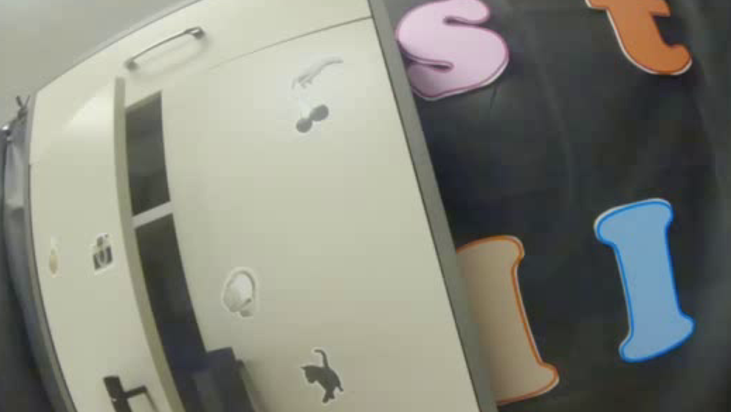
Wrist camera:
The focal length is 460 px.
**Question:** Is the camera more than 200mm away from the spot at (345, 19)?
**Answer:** yes

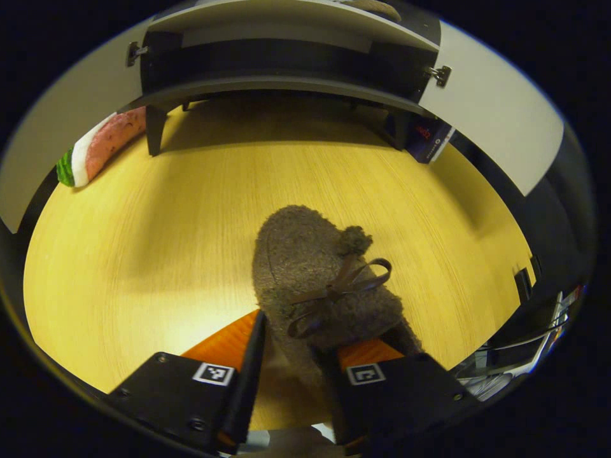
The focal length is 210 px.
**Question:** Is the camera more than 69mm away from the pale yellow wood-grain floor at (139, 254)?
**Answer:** yes

